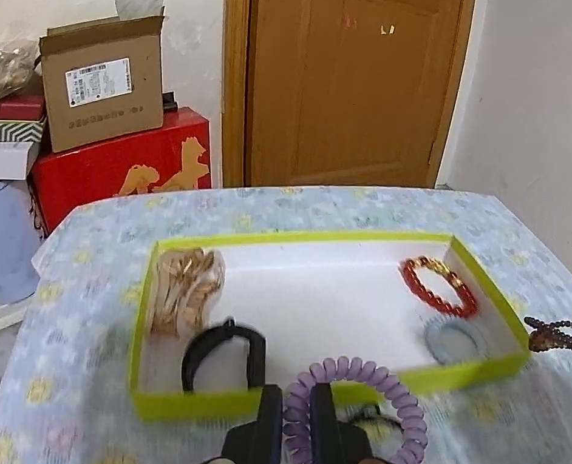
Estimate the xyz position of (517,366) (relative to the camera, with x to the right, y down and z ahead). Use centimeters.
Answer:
(17.6, 9.5, 23.0)

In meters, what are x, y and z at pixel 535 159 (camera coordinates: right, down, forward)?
(0.906, -0.311, 1.144)

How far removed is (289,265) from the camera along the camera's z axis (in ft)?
1.088

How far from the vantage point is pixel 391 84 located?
115.0 centimetres

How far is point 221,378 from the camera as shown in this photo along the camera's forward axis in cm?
22.8

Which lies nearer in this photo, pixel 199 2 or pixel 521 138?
pixel 199 2

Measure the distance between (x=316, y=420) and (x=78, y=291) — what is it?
27.6 cm

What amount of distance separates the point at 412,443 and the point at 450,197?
45.2cm

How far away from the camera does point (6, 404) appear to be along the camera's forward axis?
0.618ft

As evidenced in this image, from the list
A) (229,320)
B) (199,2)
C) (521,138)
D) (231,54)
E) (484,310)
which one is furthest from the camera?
(521,138)

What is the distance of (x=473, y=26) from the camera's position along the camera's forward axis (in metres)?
1.164

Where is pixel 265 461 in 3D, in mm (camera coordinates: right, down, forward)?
(-5, 53, 76)

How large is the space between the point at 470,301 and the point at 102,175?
0.718 m

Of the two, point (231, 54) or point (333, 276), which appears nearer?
point (333, 276)

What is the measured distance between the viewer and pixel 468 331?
272mm

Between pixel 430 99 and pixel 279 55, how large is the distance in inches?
25.59

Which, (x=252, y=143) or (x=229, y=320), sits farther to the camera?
(x=252, y=143)

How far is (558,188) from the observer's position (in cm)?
107.6

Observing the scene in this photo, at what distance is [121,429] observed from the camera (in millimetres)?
190

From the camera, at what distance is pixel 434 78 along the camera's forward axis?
4.007 ft

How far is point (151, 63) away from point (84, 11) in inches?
9.82

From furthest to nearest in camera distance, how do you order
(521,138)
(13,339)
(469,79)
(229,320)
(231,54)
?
(469,79)
(521,138)
(231,54)
(13,339)
(229,320)

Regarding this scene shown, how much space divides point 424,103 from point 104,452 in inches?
54.76
